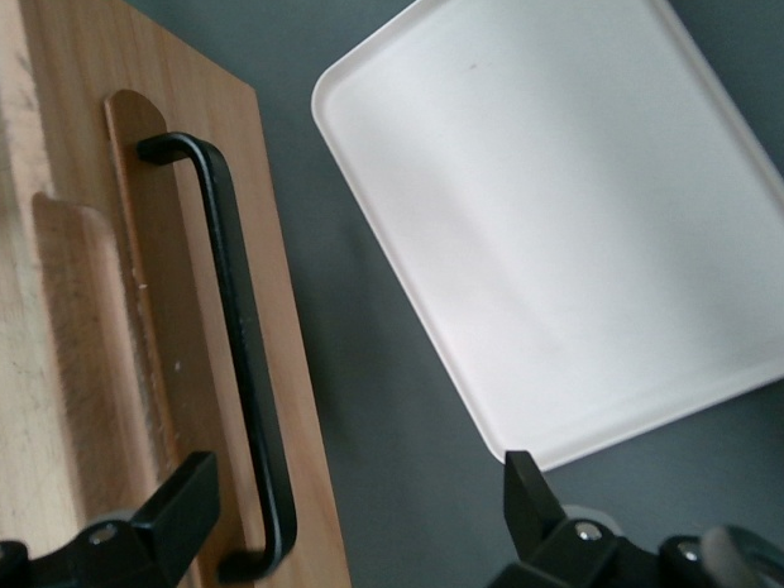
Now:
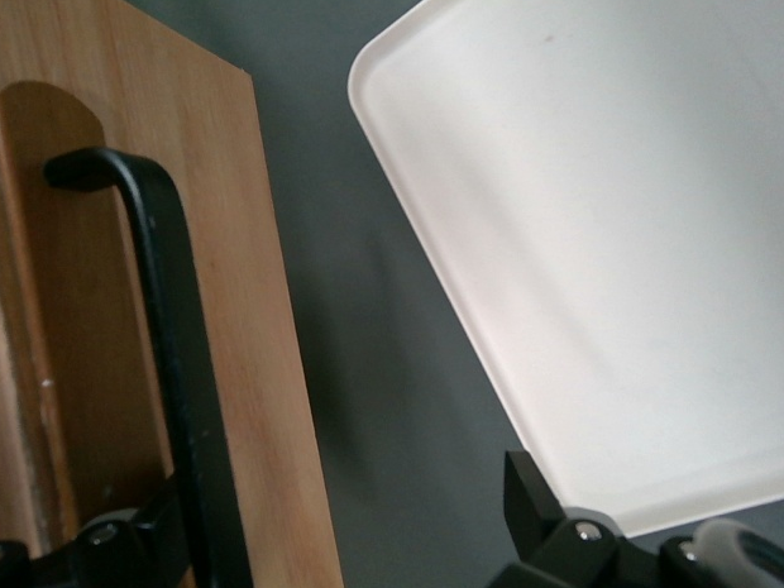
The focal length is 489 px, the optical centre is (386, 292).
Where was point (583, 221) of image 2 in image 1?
[504, 212]
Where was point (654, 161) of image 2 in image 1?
[556, 163]
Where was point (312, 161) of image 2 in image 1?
[283, 167]
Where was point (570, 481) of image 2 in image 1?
[503, 427]
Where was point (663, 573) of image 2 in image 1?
on the gripper
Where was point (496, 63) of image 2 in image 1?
[432, 86]
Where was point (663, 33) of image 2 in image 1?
[558, 63]
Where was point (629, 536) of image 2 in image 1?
[550, 469]
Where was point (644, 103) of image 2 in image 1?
[547, 117]
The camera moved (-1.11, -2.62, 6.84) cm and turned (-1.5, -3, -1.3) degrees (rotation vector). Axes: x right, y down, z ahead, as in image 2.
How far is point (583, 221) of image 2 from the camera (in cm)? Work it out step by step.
In image 1: (504, 212)
Lens distortion: small
With the camera's turn undone = (504, 212) rotated by (1.5, 3, 1.3) degrees = (534, 201)
Disparity in x = 534 − 583 = -49 px
Pixels from centre = 534 − 386 = 148 px
Depth = (focal length × move right − pixels from centre × move ahead) / disparity = (489 × (-1.11) − 148 × 6.84) / (-49) = (-542.79 − 1012.32) / (-49) = -1555.11 / (-49) = 31.7 cm
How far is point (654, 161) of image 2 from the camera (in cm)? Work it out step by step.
In image 1: (556, 163)
Lens distortion: small
With the camera's turn undone = (556, 163) rotated by (1.5, 3, 1.3) degrees = (590, 151)
Disparity in x = 590 − 654 = -64 px
Pixels from centre = 590 − 386 = 204 px
Depth = (focal length × move right − pixels from centre × move ahead) / disparity = (489 × (-1.11) − 204 × 6.84) / (-64) = (-542.79 − 1395.36) / (-64) = -1938.15 / (-64) = 30.3 cm
